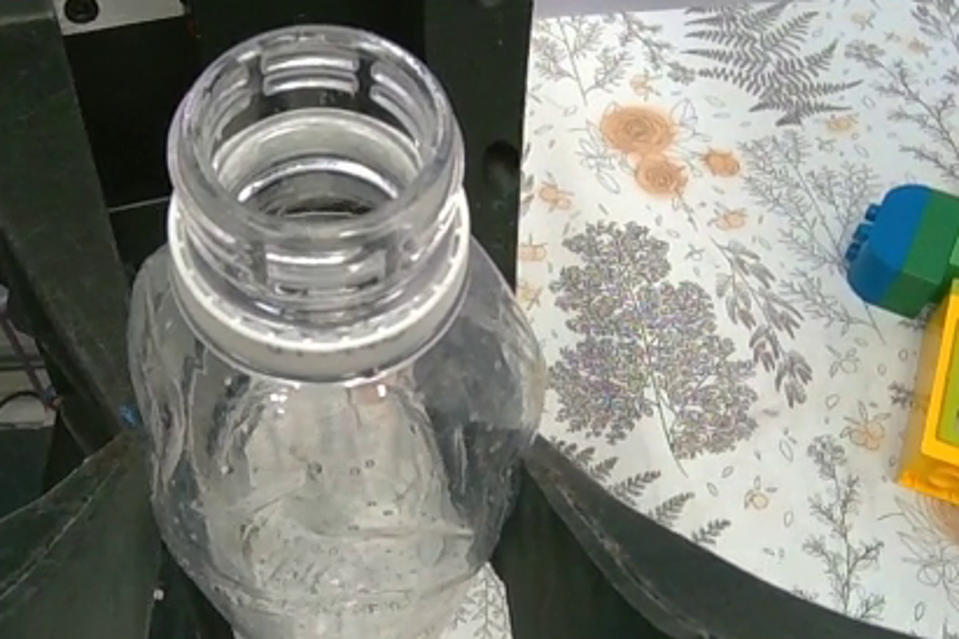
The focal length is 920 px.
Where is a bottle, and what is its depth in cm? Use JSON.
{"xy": [339, 371], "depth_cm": 10.5}
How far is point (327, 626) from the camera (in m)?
0.135
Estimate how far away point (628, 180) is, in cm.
55.0
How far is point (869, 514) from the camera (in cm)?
41.9
